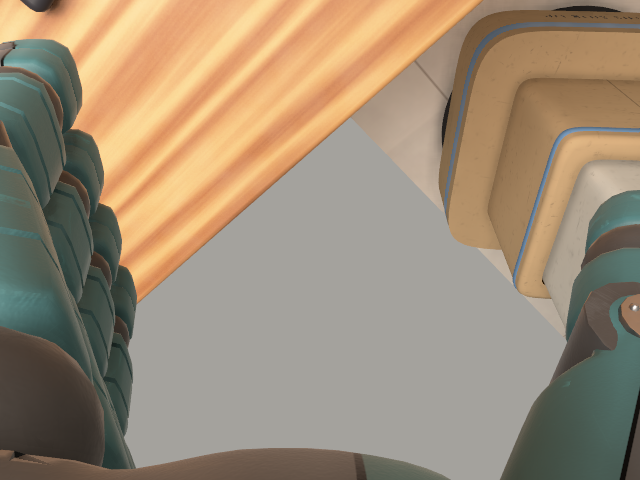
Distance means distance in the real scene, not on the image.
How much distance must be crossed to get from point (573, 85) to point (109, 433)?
1.05m

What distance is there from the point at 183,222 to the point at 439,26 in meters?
0.34

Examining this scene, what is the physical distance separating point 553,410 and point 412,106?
1198mm

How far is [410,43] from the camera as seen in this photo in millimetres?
451

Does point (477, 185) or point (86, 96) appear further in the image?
point (477, 185)

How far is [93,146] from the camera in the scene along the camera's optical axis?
0.17 meters

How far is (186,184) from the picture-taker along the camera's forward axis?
21.72 inches

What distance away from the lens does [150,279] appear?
638 mm

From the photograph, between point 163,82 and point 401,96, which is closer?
point 163,82

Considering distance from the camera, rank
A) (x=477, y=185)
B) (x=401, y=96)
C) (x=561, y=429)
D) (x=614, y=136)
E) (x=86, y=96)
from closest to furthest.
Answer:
(x=561, y=429)
(x=86, y=96)
(x=614, y=136)
(x=477, y=185)
(x=401, y=96)

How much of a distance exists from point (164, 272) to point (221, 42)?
0.30m

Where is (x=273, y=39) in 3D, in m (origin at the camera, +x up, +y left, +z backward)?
(0.182, 0.042, -0.456)

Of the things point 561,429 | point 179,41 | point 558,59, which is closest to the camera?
point 561,429

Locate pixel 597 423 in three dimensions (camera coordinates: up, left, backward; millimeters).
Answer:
(-32, -49, -88)

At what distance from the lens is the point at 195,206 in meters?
0.57

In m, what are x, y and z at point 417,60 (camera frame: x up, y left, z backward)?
(0.415, -0.225, -1.160)

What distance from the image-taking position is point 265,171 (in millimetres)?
536

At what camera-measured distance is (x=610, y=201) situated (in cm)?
16.3

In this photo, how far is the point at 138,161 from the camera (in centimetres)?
53.8

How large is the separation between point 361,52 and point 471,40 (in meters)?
0.71

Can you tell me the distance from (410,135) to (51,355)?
4.174 feet

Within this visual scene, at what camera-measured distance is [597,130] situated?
0.77 m

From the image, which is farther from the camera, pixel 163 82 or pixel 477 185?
pixel 477 185
